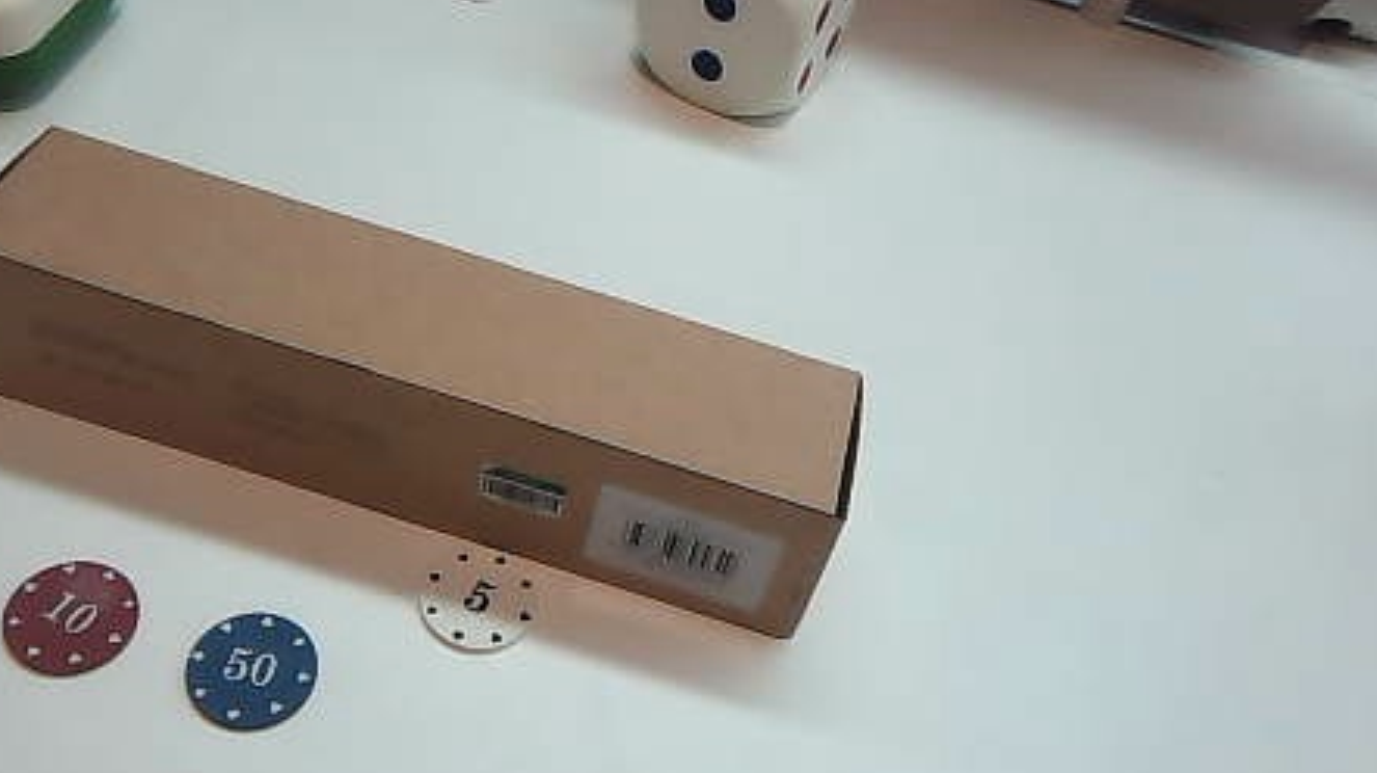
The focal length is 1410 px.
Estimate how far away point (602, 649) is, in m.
0.458
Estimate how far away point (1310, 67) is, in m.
0.787
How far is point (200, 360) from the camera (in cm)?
44.9
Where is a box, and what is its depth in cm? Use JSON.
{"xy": [668, 456], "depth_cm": 43.2}
